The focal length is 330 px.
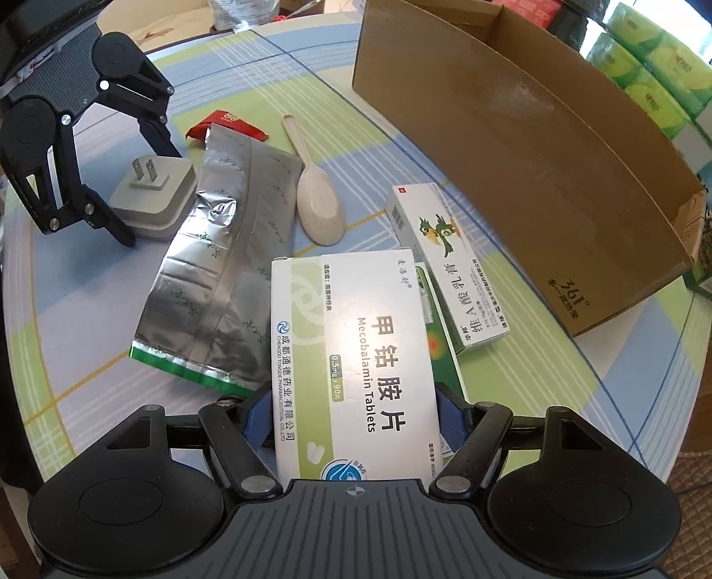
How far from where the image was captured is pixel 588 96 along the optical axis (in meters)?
0.25

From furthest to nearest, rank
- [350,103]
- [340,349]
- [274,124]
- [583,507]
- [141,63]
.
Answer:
[350,103]
[274,124]
[141,63]
[340,349]
[583,507]

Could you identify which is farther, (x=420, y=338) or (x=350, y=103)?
(x=350, y=103)

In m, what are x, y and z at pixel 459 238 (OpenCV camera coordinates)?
(0.072, -0.048, 0.219)

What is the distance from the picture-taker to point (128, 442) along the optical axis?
2.59 inches

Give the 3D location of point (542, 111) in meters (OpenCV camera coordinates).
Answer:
(0.116, -0.123, 0.157)

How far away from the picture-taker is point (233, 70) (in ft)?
1.01

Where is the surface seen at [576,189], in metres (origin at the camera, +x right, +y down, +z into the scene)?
(0.140, -0.075, 0.168)

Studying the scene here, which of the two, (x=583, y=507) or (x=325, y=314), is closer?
(x=583, y=507)

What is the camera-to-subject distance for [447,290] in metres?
0.20

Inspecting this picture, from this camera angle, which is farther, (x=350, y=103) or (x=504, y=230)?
(x=350, y=103)

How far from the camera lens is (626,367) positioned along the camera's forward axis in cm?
23.0

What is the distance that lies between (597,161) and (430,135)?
154mm

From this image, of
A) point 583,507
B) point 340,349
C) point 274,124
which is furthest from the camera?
point 274,124

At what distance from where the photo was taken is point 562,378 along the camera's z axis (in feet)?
0.71

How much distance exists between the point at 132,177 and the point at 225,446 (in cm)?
22.4

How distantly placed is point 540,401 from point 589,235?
0.12 m

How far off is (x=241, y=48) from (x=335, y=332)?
17.38 inches

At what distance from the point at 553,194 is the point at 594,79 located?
229 mm

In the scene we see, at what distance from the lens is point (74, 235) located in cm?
19.6

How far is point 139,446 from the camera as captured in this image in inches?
2.69

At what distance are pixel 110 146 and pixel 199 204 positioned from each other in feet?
0.70

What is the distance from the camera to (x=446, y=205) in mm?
231
